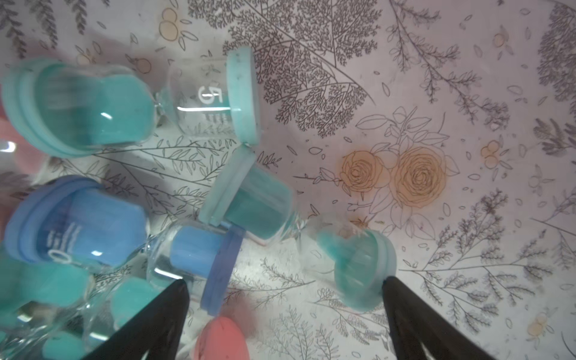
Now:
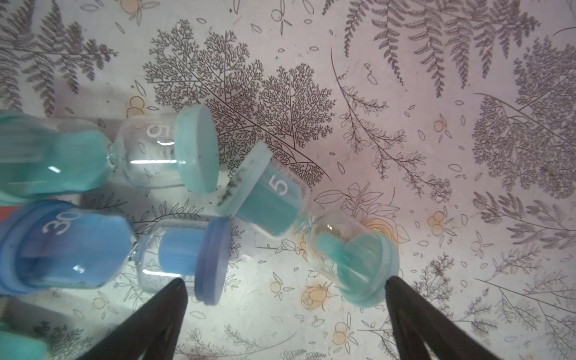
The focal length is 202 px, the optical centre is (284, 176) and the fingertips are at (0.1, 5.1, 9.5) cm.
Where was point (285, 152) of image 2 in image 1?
[325, 71]
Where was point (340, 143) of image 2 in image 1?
[386, 61]
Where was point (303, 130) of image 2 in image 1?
[345, 46]
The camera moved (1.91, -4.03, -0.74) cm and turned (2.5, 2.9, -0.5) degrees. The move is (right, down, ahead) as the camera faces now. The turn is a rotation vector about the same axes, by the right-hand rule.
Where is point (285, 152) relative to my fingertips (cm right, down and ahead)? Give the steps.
In image 1: (325, 71)
Lens distortion: small, but non-square pixels can throw off triangulation
Estimated depth ≈ 13.7 cm
Right of the camera = (x - centre x) × depth / focal length = (285 - 284) × 13.7 / 202 = 0.1 cm
Down from the camera = (y - centre y) × depth / focal length = (152 - 176) × 13.7 / 202 = -1.6 cm
Offset = (right, down, depth) - fingertips = (0.1, -1.6, 13.7) - (0.1, 5.1, 9.5) = (0.0, -6.7, 4.2) cm
Between the fingers? no
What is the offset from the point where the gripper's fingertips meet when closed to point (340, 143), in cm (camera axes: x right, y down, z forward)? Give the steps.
In image 1: (386, 61)
Lens distortion: small
Without the rotation = (386, 61) rotated by (-2.5, -2.9, 0.5) degrees = (372, 76)
Parallax in y = 76 - 143 = -67 px
Pixels from centre = 76 - 176 = -100 px
Depth = (focal length × move down - pixels from centre × move ahead) / parallax = (202 × (-4.03) - (-100) × (-0.74)) / (-67) = (-814.06 - 74) / (-67) = -888.06 / (-67) = 13.3 cm
Right of the camera ≈ 3.7 cm
Down from the camera ≈ -2.0 cm
Offset = (right, down, depth) - fingertips = (3.7, -2.0, 13.3) - (0.1, 5.1, 9.5) = (3.6, -7.1, 3.8) cm
Between the fingers? no
